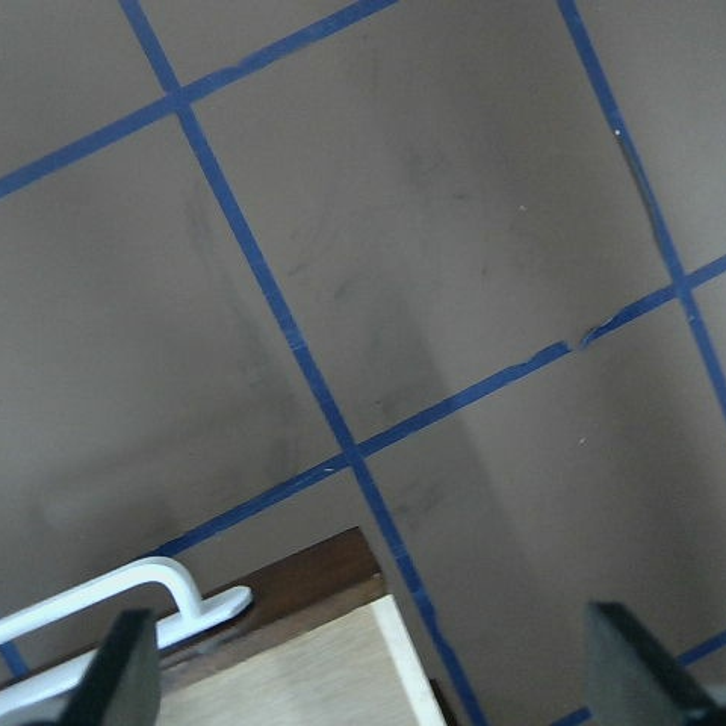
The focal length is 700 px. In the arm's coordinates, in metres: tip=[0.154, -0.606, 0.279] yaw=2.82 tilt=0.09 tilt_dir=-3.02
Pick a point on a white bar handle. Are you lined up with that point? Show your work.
White bar handle: pixel (197, 616)
Where the gripper would land: (299, 431)
Error right in the image: about -0.052 m
Error up in the image: about -0.054 m
Image right, in the arm's axes = (cos(yaw), sin(yaw)) = (cos(2.82), sin(2.82)) = (-0.949, 0.316)
Image up, in the arm's axes = (-sin(yaw), cos(yaw)) = (-0.316, -0.949)
Move = error right * image right + error up * image up = -0.052 * (-0.949, 0.316) + (-0.054) * (-0.316, -0.949) = (0.066, 0.035) m
New position = tip + move = (0.154, -0.606) + (0.066, 0.035) = (0.220, -0.571) m
Distance to move = sqrt(0.066^2 + 0.035^2) = 0.075 m
Lined up (within 0.02 m)? 0.075 >= 0.02, so no
